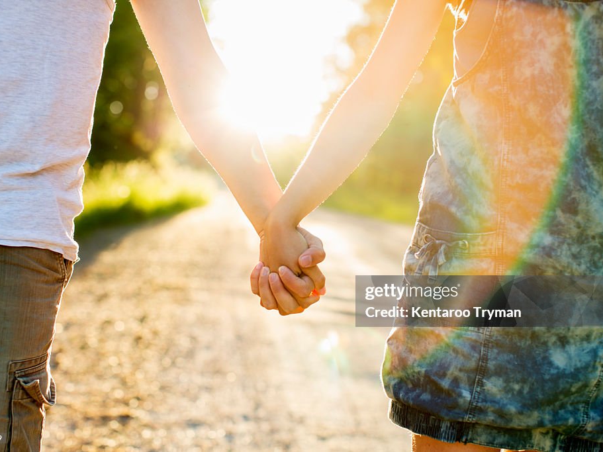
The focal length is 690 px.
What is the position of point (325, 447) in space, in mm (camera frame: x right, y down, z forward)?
(128, 1157, 3608)

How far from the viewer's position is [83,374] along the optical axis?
4541mm

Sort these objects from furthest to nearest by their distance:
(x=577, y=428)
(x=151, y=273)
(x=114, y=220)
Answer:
1. (x=114, y=220)
2. (x=151, y=273)
3. (x=577, y=428)

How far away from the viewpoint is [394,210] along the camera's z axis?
1141 inches

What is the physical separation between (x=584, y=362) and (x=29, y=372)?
4.13 feet

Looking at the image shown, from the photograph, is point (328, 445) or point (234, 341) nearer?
point (328, 445)

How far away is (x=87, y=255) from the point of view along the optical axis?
31.5ft

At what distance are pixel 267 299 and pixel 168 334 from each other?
12.1ft

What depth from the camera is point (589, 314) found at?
1564mm

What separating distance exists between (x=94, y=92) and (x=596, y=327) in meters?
1.31

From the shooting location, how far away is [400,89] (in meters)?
1.83

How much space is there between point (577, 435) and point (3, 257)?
1.35 m

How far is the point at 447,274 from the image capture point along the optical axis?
5.27 feet

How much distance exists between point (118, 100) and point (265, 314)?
16.9 metres

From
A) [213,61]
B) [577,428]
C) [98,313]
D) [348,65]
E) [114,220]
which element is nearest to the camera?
[577,428]

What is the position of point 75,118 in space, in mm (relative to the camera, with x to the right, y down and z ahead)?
(-538, -256, 1633)

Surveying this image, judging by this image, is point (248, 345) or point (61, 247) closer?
point (61, 247)

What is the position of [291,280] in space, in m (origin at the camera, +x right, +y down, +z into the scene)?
(-0.03, 0.16, 2.03)

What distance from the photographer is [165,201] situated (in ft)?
58.4

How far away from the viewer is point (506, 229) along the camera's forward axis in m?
1.57

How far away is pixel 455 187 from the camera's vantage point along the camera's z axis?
1.62 meters

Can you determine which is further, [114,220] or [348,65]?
[348,65]

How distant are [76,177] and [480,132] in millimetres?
972
